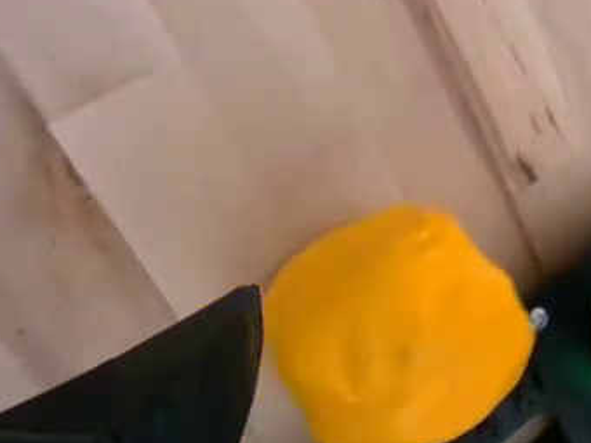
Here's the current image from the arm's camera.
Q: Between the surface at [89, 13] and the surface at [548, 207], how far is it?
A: 0.193 metres
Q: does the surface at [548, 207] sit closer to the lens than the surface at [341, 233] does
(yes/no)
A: no
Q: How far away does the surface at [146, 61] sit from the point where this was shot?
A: 0.191 metres
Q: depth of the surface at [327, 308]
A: 0.165 metres
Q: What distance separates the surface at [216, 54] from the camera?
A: 0.196 metres
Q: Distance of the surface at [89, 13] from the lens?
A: 0.185 metres
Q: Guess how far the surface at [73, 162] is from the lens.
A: 0.189 metres
